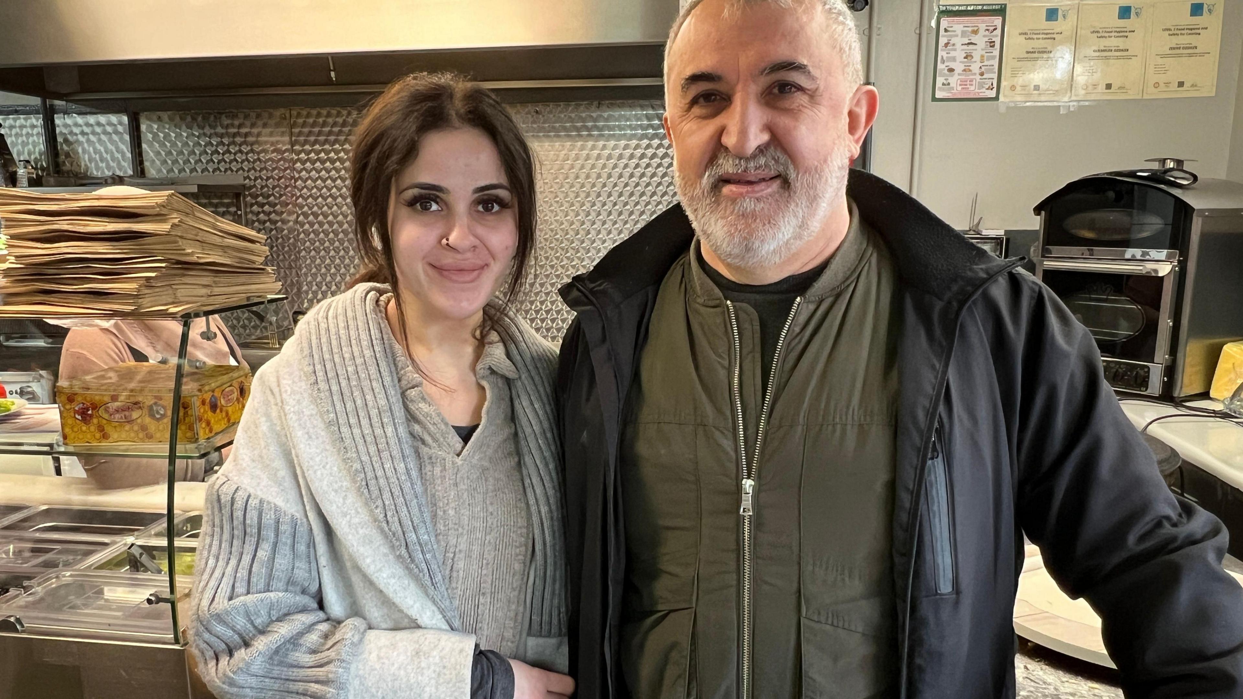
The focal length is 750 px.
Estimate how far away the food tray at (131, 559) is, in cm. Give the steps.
Edges: (79, 566), (193, 573)
True size ≈ 19.8 cm
Size in pixels = √((193 − 79)² + (573 − 566)²) = 114 px
Distance = focal length × true size ÷ size in pixels = 750 × 19.8 ÷ 114 = 130.3 cm
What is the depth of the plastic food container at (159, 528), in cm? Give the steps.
Edges: (135, 534), (201, 526)
True size ≈ 11.7 cm
Size in pixels = √((201 − 135)² + (534 − 526)²) = 66 px
Distance = focal length × true size ÷ size in pixels = 750 × 11.7 ÷ 66 = 133.0 cm
